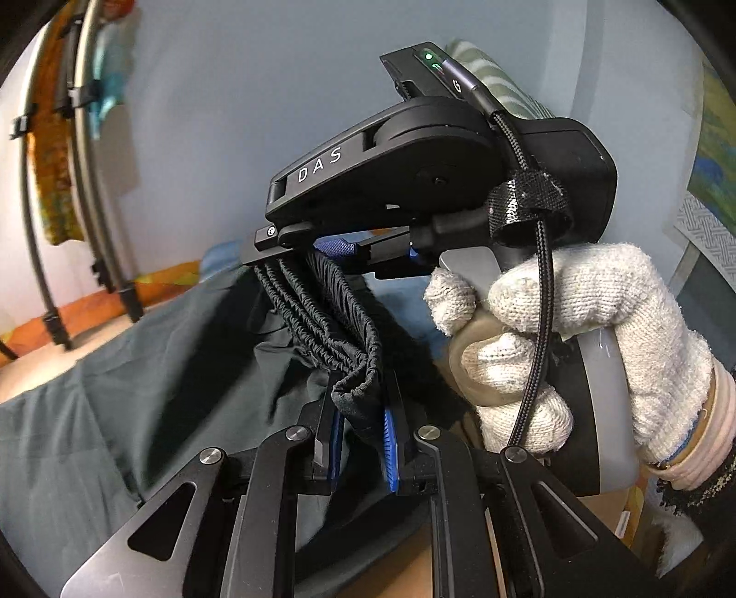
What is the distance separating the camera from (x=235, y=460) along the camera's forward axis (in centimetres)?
6.4

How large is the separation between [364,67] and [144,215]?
34.1 centimetres

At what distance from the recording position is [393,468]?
0.063 meters

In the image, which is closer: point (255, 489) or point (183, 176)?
point (255, 489)

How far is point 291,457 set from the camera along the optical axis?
66 mm

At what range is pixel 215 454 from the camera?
62 mm

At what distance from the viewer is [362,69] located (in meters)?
0.282

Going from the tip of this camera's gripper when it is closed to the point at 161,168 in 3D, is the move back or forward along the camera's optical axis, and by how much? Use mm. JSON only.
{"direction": "forward", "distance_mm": 109}

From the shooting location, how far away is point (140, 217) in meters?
0.258

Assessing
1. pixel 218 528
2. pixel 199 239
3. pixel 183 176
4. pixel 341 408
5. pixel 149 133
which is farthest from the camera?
pixel 199 239

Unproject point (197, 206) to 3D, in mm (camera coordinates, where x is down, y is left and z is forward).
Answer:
(-126, 212, 303)

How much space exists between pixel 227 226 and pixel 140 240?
0.126 meters

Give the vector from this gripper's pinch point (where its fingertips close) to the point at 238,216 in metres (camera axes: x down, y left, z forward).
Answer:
(-0.154, 0.169, 0.213)

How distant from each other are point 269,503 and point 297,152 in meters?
0.378

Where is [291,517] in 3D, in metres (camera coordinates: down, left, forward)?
(0.047, 0.016, 0.049)

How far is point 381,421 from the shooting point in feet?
0.307

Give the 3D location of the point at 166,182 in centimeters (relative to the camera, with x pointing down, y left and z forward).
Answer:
(-14.6, 23.4, 25.4)

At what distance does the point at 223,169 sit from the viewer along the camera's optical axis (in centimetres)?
29.0

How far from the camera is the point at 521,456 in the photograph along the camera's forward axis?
6.1 cm

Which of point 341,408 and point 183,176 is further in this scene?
point 183,176

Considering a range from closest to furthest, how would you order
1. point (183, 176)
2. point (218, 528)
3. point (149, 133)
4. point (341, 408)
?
point (218, 528), point (341, 408), point (149, 133), point (183, 176)

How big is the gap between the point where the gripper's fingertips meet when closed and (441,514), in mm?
86

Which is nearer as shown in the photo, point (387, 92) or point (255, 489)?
point (255, 489)

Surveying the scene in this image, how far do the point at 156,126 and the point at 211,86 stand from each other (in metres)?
0.077

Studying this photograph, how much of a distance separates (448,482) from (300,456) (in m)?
0.040

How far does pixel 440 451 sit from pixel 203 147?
1.168ft
